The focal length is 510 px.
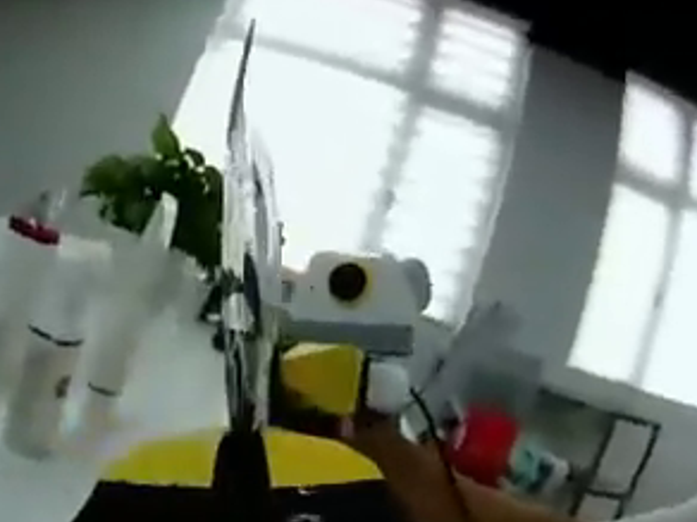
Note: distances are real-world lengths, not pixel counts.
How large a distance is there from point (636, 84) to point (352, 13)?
174.7 centimetres

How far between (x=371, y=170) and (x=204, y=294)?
5.072 feet

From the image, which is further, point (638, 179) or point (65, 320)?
point (638, 179)

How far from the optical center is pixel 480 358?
75.29 inches

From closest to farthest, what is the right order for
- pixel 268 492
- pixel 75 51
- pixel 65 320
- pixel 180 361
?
pixel 268 492 < pixel 65 320 < pixel 180 361 < pixel 75 51

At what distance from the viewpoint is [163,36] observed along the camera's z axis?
237.8cm

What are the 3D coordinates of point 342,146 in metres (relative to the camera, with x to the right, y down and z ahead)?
(-0.022, -0.557, 2.444)

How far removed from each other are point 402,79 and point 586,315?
1.545 m

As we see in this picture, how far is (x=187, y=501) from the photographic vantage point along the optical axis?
0.081 m

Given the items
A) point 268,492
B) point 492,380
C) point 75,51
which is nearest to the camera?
point 268,492

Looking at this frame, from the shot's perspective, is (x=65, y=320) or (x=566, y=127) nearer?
(x=65, y=320)

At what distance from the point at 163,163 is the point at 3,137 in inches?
80.21

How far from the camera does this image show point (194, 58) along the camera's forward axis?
2378 millimetres

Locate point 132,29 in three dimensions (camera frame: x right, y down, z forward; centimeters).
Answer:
(-114.7, -126.7, 237.0)

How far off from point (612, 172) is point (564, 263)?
1.920 ft

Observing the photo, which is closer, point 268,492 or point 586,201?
point 268,492

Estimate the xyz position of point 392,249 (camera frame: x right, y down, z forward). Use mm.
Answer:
(214, -54, 2433)

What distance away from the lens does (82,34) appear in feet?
7.703

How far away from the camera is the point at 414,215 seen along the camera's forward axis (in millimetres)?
2452

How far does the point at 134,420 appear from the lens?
0.390m

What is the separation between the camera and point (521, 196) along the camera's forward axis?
97.00 inches

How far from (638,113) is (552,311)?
49.21 inches

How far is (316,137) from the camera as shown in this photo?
2435 millimetres
